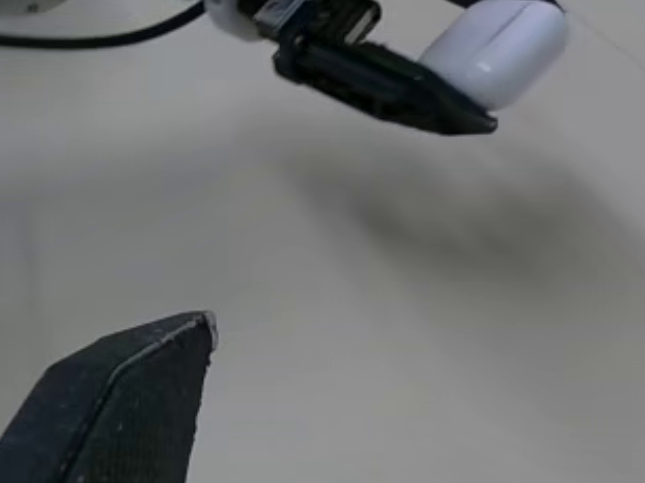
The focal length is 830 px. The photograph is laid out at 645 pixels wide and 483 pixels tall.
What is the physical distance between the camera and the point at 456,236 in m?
0.35

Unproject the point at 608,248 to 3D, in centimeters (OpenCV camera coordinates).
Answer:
(11.7, 0.3, 32.4)

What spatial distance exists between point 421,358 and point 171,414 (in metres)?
0.22

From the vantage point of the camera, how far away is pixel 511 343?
0.963 ft

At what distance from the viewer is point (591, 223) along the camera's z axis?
338 millimetres

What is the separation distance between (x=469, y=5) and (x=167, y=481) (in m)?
0.27

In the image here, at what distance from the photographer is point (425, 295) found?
32.2cm

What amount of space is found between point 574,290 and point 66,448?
26.8 centimetres

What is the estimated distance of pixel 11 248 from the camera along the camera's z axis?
0.40 metres

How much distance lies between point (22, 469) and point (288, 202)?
0.32m

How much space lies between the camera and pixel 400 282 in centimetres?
33.0

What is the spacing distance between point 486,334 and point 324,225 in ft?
0.32

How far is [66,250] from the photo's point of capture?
1.291ft

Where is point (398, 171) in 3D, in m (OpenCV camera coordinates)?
(0.036, -0.033, 0.388)

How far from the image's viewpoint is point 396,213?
366 mm

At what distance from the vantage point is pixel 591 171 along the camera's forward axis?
0.37 m

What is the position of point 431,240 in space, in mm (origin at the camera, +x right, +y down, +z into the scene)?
(47, 0, 347)
